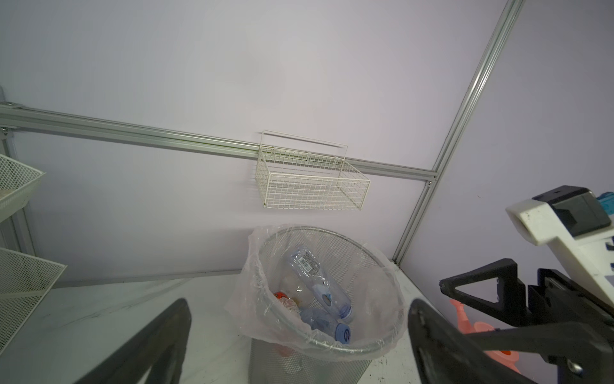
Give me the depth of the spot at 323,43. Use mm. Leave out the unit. 534
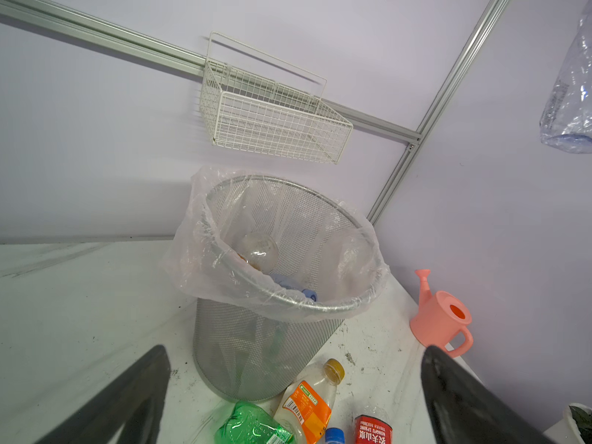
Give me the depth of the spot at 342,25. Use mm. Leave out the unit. 531
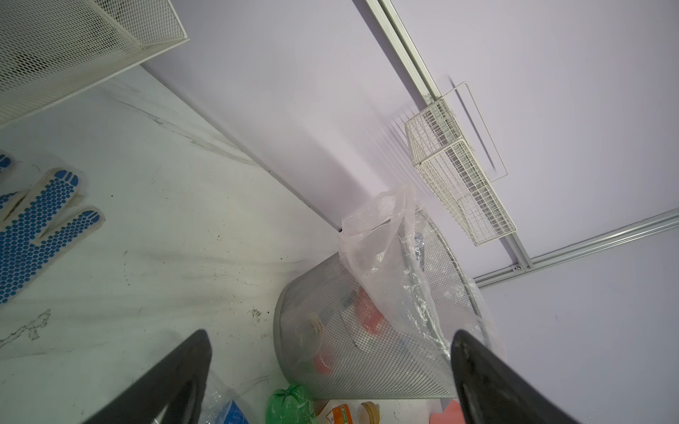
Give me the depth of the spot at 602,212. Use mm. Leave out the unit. 666
